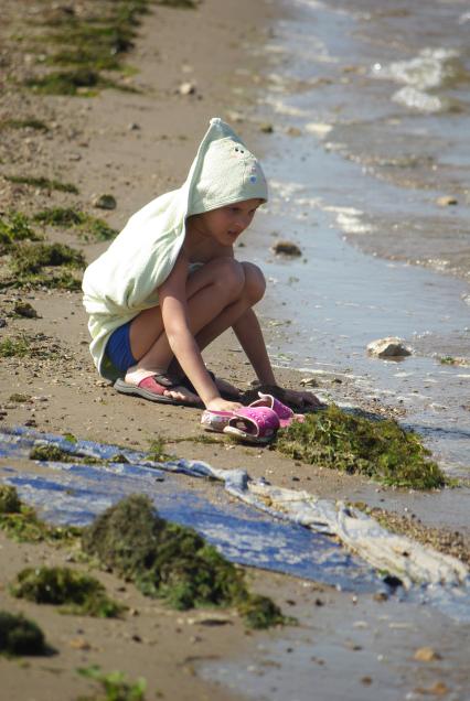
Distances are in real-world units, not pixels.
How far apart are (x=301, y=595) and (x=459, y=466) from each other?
239 centimetres

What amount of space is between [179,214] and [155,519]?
2834 millimetres

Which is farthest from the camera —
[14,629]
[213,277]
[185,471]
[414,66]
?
[414,66]

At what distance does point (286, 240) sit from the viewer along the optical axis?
14.7m

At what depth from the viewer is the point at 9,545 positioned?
655 cm

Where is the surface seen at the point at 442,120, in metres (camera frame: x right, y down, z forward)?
(2.25, -2.49, 24.17)

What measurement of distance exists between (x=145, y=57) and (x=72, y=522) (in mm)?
21639

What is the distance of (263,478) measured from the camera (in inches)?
311

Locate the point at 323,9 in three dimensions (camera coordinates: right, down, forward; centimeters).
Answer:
(177, -681, 4451)

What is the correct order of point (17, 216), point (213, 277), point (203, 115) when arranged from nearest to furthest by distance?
point (213, 277), point (17, 216), point (203, 115)

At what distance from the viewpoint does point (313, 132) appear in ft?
72.3

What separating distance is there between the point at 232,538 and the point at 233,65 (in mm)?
22526

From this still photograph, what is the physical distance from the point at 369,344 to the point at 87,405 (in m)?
2.70

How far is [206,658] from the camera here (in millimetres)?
5726

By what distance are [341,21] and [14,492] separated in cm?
3490

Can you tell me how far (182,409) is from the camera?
9378 mm

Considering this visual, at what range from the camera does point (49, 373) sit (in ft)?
32.1

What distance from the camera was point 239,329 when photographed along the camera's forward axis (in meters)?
9.73

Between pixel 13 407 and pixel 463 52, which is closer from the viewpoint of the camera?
pixel 13 407

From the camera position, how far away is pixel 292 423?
28.7 ft

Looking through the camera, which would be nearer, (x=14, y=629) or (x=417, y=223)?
(x=14, y=629)

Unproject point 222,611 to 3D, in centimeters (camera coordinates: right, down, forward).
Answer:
(-4, 72, 619)
